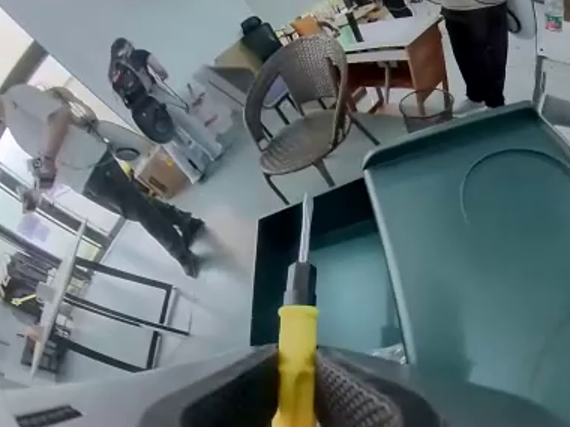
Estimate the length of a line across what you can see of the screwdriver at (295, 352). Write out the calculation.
Real span ≈ 1.8 cm
Opposite edges: (278, 352), (316, 353)
Apparent span = sqrt((316 - 278)^2 + (353 - 352)^2) = 38 px
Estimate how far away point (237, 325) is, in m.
1.137
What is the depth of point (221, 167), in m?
2.290
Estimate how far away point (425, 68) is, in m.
0.948
